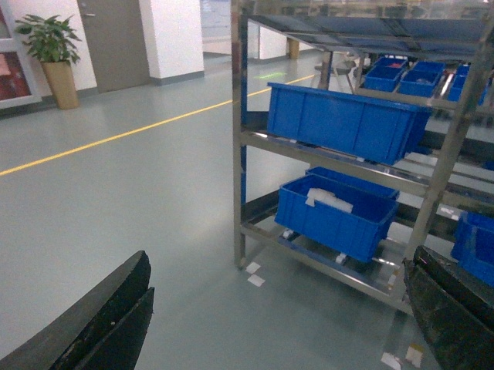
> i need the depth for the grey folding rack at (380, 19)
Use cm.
Looks like 76.4 cm.
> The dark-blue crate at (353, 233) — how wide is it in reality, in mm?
I'd say 430 mm.
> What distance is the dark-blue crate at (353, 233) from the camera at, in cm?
About 112.8 cm.
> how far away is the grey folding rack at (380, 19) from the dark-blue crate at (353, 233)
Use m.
They're about 0.683 m apart.
